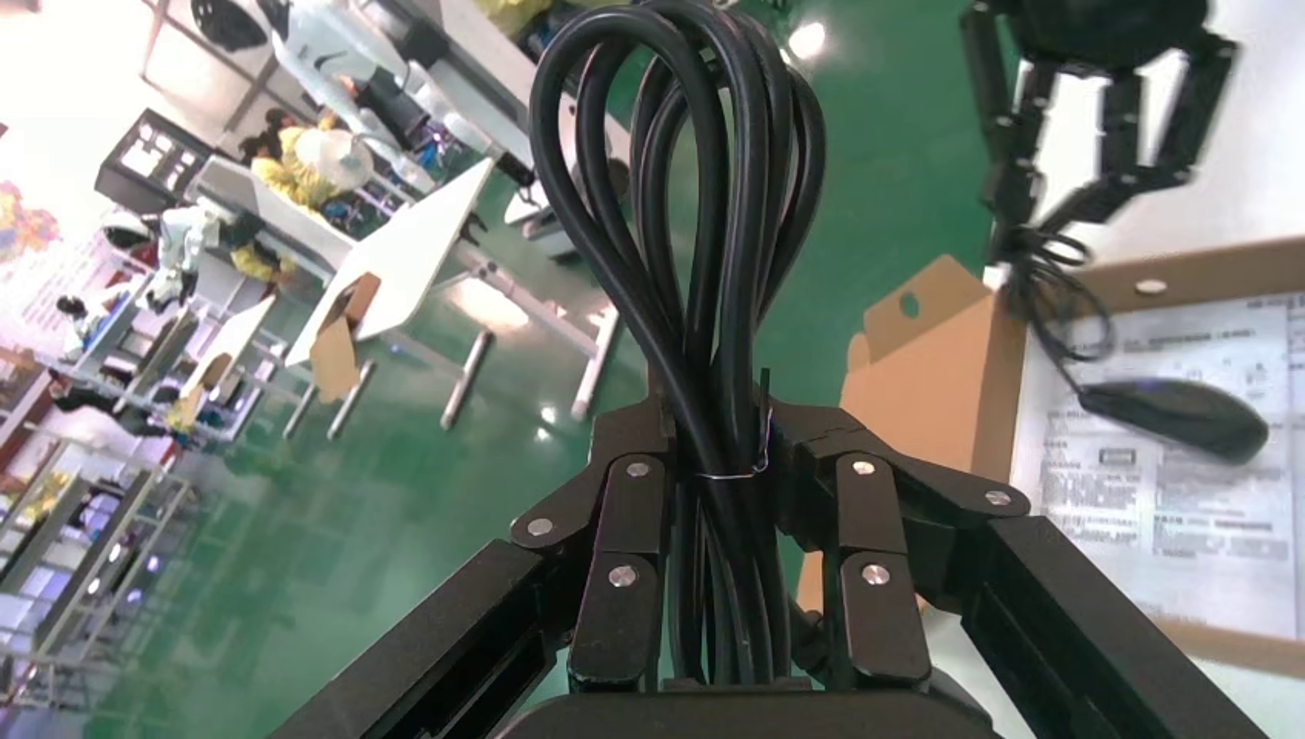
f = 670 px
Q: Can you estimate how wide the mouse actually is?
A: Edge to edge, the mouse spans 1.5 inches.
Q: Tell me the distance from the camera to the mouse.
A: Measured from the camera, the mouse is 15.7 inches away.
